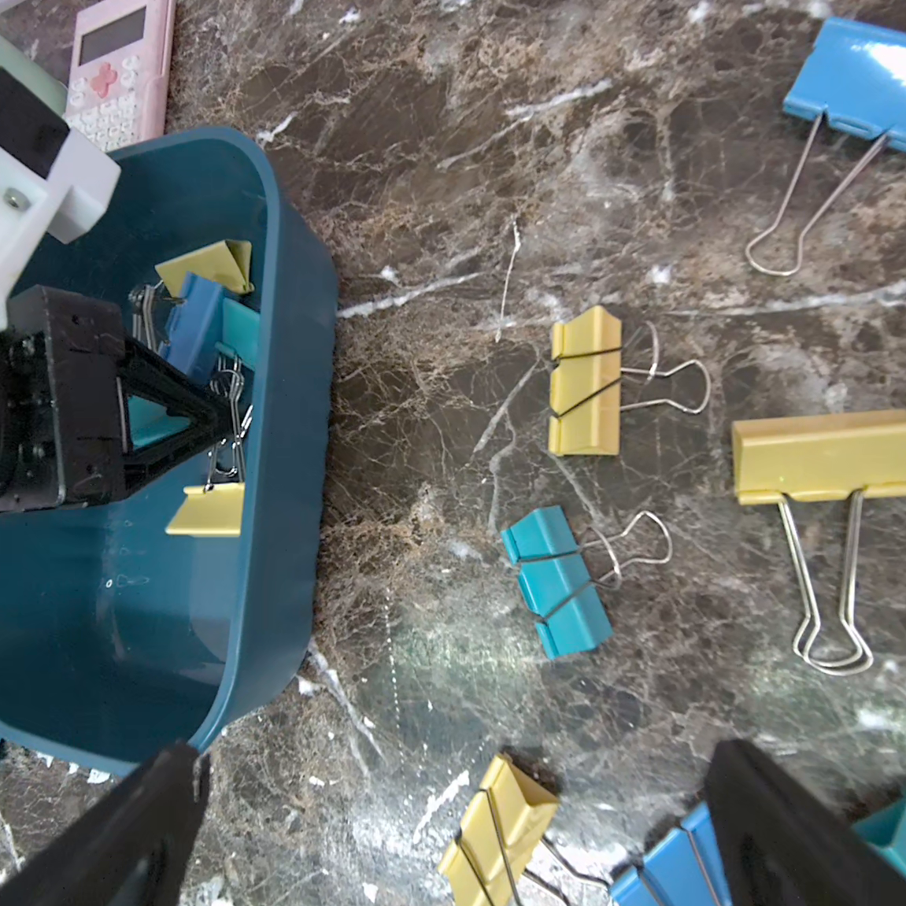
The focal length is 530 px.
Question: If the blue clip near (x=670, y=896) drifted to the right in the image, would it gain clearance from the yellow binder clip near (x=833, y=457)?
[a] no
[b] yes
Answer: a

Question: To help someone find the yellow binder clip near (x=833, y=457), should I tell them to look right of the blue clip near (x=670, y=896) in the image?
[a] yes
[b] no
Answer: a

